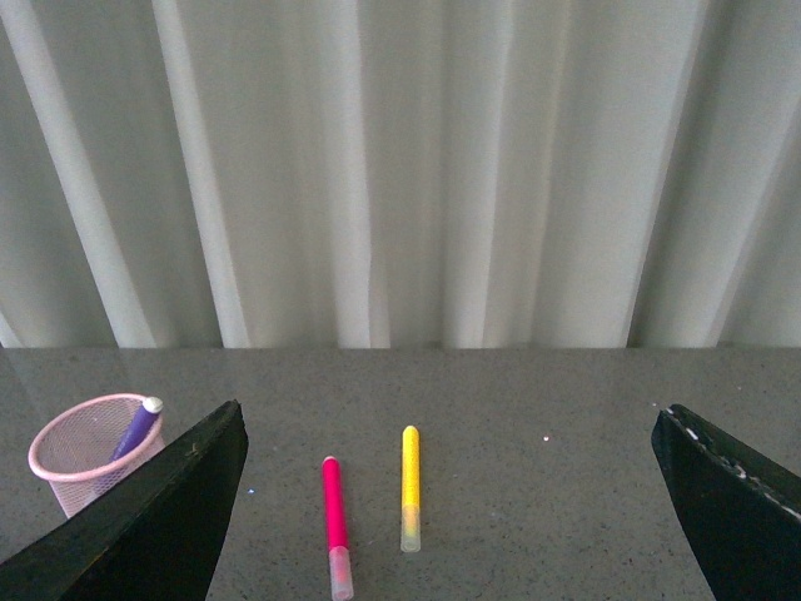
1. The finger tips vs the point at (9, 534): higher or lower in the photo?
Higher.
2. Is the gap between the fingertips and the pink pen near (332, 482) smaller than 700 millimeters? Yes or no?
Yes.
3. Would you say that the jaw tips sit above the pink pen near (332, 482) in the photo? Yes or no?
Yes.
